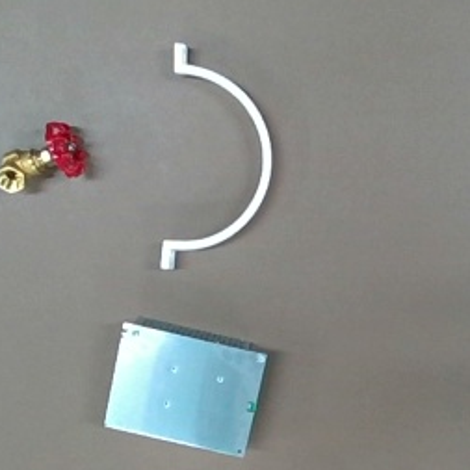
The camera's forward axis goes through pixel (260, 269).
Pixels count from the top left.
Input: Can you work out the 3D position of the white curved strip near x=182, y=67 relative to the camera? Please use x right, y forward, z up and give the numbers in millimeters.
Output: [-68, 630, 177]
